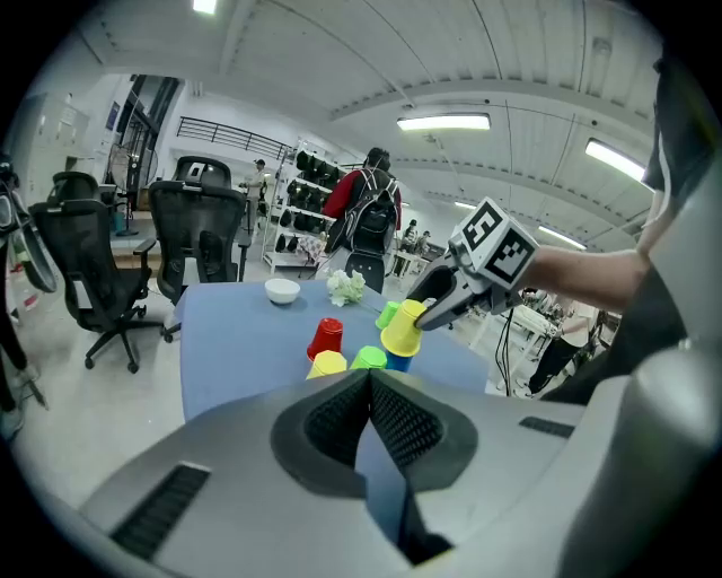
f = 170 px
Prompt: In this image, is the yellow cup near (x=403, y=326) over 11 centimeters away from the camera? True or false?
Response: True.

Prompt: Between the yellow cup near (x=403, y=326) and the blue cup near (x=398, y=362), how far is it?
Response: 7.0 centimeters.

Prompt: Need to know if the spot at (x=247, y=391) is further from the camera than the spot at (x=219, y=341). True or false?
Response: False.

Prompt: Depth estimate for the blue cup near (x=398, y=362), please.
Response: 27.3 centimeters.

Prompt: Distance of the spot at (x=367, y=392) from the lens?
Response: 9.8 centimeters.

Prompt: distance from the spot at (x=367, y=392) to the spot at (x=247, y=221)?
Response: 415.9 centimeters.

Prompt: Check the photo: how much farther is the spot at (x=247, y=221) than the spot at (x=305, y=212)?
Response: 68.4 centimeters.

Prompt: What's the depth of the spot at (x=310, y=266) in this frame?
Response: 304.1 centimeters.

